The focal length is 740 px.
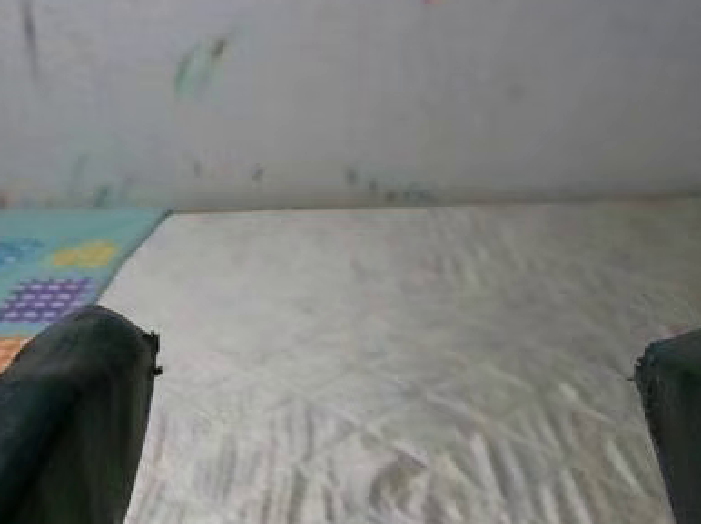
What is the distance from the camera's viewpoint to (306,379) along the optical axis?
2.873ft

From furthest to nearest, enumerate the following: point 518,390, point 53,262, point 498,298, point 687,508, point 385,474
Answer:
point 53,262
point 498,298
point 518,390
point 385,474
point 687,508

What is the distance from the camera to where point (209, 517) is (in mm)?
665

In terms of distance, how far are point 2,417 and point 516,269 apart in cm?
111.8

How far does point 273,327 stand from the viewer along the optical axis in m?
1.000

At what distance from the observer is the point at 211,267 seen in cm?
120.0

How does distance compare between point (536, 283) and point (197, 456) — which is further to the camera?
point (536, 283)

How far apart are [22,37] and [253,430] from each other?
0.966 m

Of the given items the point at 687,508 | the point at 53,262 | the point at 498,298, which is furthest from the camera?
the point at 53,262

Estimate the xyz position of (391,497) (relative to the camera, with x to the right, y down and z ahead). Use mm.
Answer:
(38, 223, 683)

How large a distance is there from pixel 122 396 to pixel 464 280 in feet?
3.446

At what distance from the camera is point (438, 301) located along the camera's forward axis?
105.1 cm

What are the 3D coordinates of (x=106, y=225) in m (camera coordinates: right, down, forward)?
(-0.452, -0.065, 1.371)

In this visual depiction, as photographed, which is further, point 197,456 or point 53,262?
point 53,262

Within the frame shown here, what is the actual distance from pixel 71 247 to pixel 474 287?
2.291ft

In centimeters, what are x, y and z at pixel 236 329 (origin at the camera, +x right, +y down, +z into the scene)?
(-15.4, 9.3, 99.8)

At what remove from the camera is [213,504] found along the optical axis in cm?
68.1

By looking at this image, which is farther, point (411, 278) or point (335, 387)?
point (411, 278)

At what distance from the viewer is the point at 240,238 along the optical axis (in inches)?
51.72

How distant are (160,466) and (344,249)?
1.936 feet

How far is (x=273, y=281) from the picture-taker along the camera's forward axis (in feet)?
3.733

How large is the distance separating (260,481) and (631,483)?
14.00 inches

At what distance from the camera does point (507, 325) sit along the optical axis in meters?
0.982
